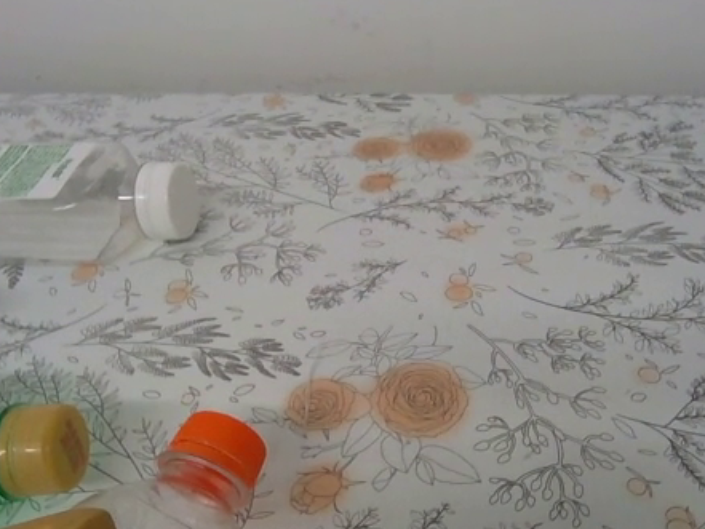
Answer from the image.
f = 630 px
(1) how far away is the orange-capped bottle at (x=203, y=488) from the camera in this shot
Use inches. No need to be exact. Don't use digits.
Solution: Eight inches
(2) Quick one: depth of the spot at (x=216, y=39) in inches? No need to be exact. Don't use digits.
Solution: Twenty-one inches
(3) Which one is less deep in the scene, the spot at (x=267, y=245) or the spot at (x=24, y=24)?
Solution: The spot at (x=267, y=245)
(4) distance the orange-capped bottle at (x=203, y=488) and the spot at (x=197, y=393)
Use inches. No need to be exact. Don't use digits.
Solution: Three inches
